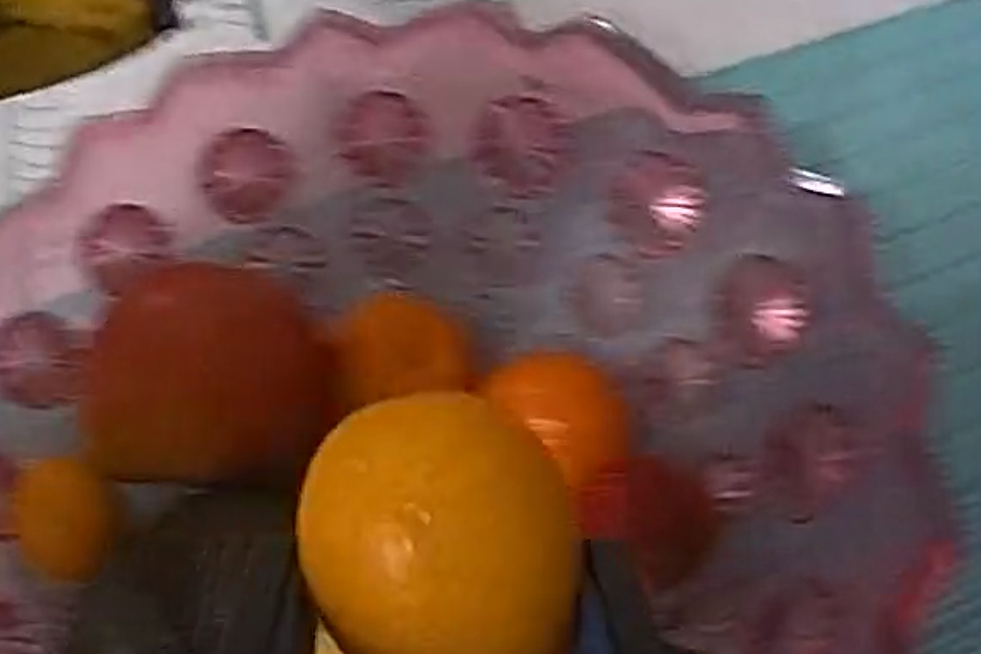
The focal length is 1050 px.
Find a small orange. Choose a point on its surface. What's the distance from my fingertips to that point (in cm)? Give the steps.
Where the fingertips would meet: at (445, 580), depth ≈ 12.9 cm
Small orange: at (570, 416), depth ≈ 25.1 cm
Ahead = object depth - fingertip depth = 25.1 - 12.9 = 12.2 cm
Right of the fingertips ≈ 3.1 cm
Down from the fingertips ≈ -0.6 cm
Straight-line distance = √(ahead² + right² + down²) = √(12.2² + 3.1² + (-0.6)²) = 12.6 cm
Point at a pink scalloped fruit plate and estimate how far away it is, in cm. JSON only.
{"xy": [541, 185], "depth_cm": 29.6}
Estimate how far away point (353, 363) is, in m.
0.28
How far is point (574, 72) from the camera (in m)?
0.28
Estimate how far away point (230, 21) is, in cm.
41.6
